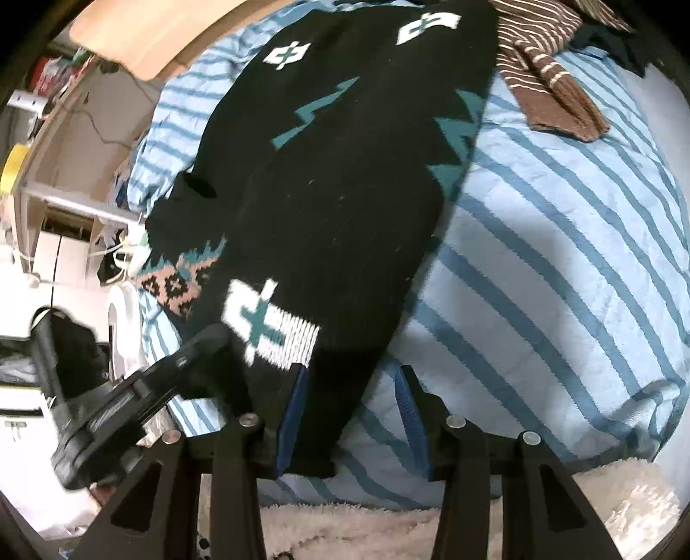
Input: Need the farther of point column 352, row 109 and point column 504, row 297 from the camera.
Output: Point column 352, row 109
Input: Is distance camera to point column 432, row 202 smaller than 70 mm?
Output: No
Input: Tell me if point column 494, row 280 is nearer to the camera than 300 mm.
Output: Yes
Input: Compute the depth of point column 545, row 308 in camera coordinates.
Output: Approx. 130 mm
Input: At what distance from the camera does point column 241, row 130 appear?
Output: Approx. 228 mm
Input: Judge whether point column 400, row 255 lies more than 300 mm away from the camera.
Output: No
Input: Point column 432, row 202 and point column 545, row 308: distance?
Output: Approx. 98 mm
Input: How much is the distance from point column 241, row 130 to point column 494, row 280?
Output: Approx. 279 mm
